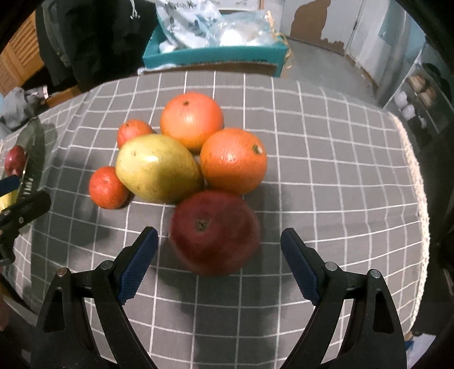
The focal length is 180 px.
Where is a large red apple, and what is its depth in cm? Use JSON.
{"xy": [215, 230], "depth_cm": 10.9}
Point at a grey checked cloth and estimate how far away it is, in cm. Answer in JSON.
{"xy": [342, 180], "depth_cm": 17.9}
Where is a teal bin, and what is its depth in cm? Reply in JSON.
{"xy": [273, 54], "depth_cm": 31.8}
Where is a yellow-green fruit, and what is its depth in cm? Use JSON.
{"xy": [155, 167], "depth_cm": 12.5}
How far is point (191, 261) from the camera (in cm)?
10.9
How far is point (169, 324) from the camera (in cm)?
12.2
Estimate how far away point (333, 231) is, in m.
0.158
